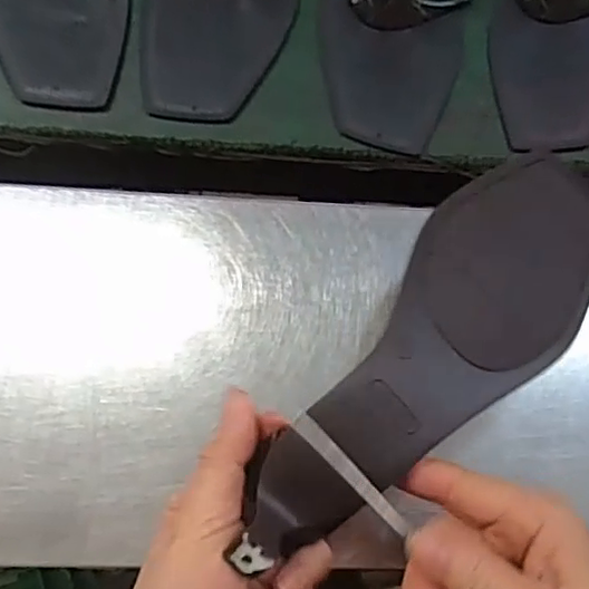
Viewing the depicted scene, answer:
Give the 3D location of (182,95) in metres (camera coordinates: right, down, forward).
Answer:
(-0.061, -0.111, 0.428)

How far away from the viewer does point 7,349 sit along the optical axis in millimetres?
375

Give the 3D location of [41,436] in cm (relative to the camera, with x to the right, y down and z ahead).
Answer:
(-12.5, 7.4, 36.2)

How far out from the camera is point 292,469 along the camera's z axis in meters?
0.288

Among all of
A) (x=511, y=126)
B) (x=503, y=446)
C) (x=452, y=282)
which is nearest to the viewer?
(x=452, y=282)

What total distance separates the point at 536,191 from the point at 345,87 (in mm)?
157

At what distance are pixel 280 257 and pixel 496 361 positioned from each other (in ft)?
0.481

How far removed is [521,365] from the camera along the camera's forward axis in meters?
0.275

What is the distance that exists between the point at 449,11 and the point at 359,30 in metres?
0.056

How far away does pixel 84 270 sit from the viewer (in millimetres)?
384

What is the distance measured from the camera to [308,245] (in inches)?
15.06

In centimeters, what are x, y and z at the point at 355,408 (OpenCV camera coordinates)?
(2.5, 4.6, 27.0)

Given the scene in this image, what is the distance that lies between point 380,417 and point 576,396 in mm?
144

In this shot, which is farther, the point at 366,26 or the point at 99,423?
the point at 366,26

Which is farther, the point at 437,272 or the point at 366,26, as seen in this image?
the point at 366,26

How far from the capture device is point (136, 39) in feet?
1.442

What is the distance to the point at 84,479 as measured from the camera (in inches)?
13.97

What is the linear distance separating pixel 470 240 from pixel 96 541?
0.777 ft

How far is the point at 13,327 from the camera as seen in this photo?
14.92 inches

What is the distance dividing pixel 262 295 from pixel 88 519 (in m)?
0.145

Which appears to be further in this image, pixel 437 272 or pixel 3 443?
pixel 3 443

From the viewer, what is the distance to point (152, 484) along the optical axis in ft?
1.159

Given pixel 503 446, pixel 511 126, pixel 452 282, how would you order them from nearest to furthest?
pixel 452 282
pixel 503 446
pixel 511 126
